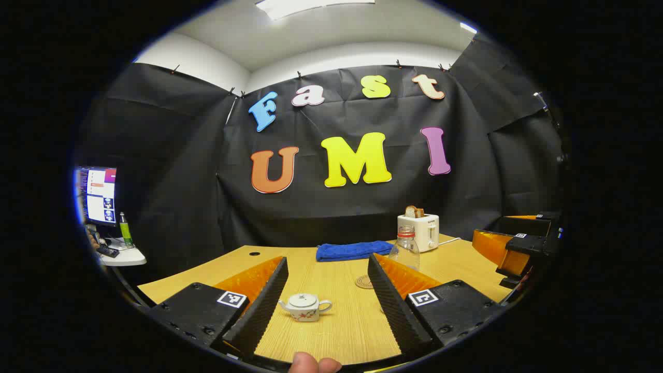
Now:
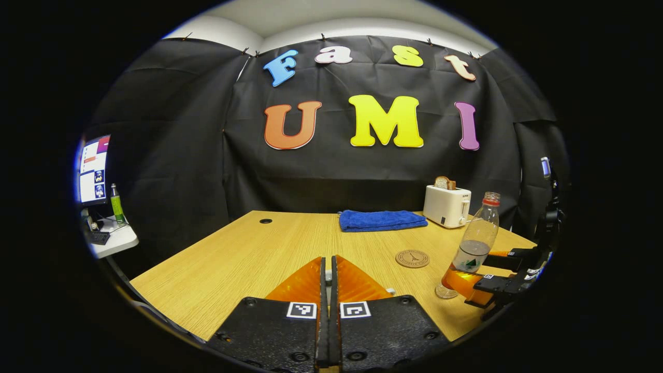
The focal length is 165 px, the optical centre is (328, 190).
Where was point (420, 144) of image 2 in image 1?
[389, 178]
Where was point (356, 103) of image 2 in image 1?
[327, 146]
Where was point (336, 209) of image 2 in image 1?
[316, 243]
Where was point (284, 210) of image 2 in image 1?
[272, 245]
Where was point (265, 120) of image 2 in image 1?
[251, 166]
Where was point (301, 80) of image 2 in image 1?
[281, 124]
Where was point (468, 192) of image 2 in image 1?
[435, 217]
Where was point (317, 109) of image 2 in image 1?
[295, 154]
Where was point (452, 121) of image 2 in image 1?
[419, 149]
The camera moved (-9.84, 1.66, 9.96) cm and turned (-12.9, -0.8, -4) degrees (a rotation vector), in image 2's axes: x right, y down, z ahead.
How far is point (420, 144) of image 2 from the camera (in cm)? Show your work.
Same point in image 1: (389, 178)
Lens distortion: too large to triangulate
Estimated depth ≈ 64.1 cm
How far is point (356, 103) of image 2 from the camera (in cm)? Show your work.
Same point in image 1: (327, 146)
Lens distortion: too large to triangulate
Estimated depth ≈ 67.4 cm
